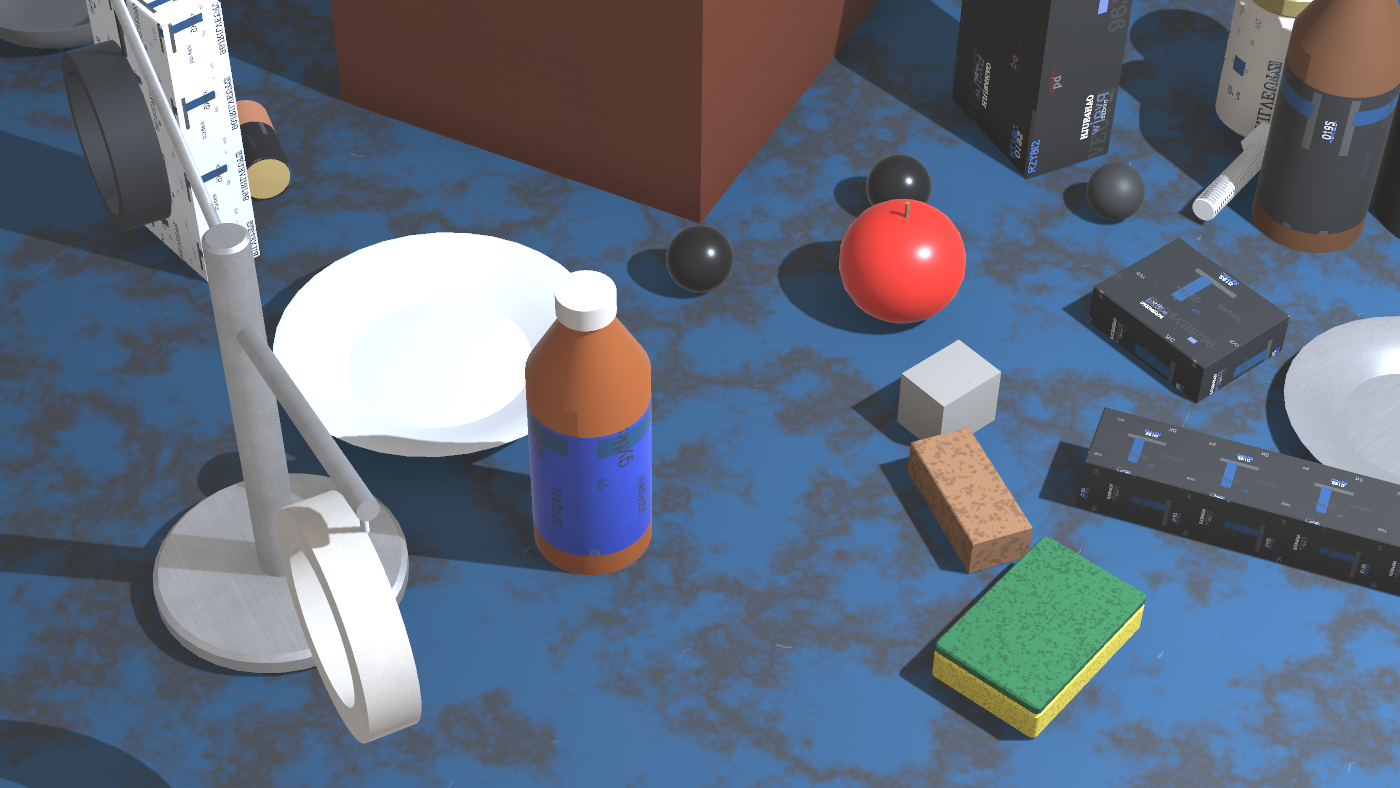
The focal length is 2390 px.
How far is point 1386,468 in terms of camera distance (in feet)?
4.306

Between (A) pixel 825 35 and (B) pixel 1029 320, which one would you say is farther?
(A) pixel 825 35

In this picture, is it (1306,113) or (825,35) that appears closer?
(1306,113)

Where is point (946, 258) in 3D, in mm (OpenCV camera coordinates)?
(140, -77, 1358)

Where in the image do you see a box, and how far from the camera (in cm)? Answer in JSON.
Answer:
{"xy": [969, 500], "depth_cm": 126.5}

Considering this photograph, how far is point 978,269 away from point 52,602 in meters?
0.569

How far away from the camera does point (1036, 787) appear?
45.74 inches

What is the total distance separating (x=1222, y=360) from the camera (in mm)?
1342

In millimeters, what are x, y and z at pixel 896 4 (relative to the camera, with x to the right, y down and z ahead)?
(134, -265, 1627)

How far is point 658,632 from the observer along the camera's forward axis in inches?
48.39

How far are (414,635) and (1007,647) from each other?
302 millimetres

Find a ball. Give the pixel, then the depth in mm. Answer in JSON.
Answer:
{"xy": [699, 258], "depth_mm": 1387}

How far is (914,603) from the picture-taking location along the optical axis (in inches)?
49.01

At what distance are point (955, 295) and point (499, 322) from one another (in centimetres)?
26.5

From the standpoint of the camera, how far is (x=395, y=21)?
147.4 centimetres

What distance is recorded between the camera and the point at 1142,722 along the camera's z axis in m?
1.191

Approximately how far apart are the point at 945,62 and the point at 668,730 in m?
0.581

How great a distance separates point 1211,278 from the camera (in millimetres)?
1387

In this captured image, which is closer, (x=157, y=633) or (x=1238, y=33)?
(x=157, y=633)
